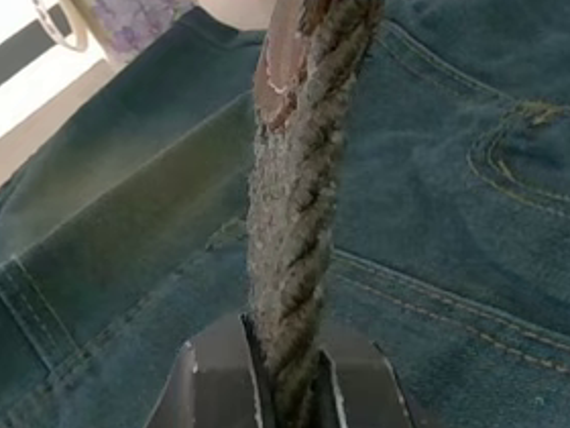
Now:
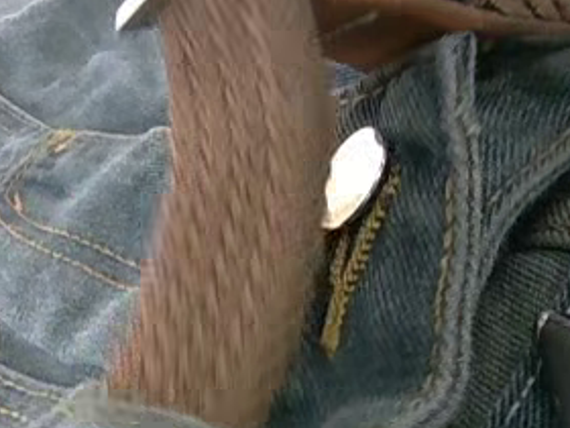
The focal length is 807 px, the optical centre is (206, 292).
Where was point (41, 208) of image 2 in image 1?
[538, 177]
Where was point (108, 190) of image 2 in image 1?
out of view
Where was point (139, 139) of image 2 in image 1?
out of view
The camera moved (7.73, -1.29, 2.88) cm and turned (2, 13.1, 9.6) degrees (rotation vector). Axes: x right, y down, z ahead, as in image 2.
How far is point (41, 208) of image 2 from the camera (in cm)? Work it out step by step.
Match in image 1: (538, 177)
Lens distortion: small
With the camera's turn undone = (538, 177) rotated by (-2, -13.1, -9.6) degrees = (318, 176)
Parallax in x = 318 - 41 = 277 px
Pixels from centre = 318 - 206 = 112 px
Depth = (focal length × move right - pixels from centre × move ahead) / parallax = (807 × 7.73 - 112 × 2.88) / 277 = (6238.11 - 322.56) / 277 = 5915.55 / 277 = 21.4 cm
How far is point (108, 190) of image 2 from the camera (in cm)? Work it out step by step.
Match in image 1: out of view, so can't triangulate
Estimated depth ≈ 19.3 cm
